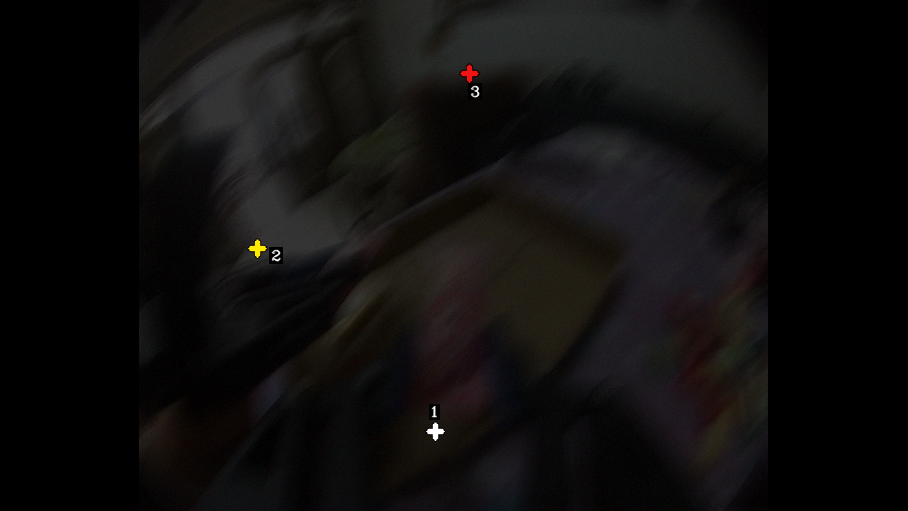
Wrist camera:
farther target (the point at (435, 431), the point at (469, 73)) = the point at (469, 73)
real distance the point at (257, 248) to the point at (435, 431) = 279.3 cm
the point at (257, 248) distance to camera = 197.7 cm
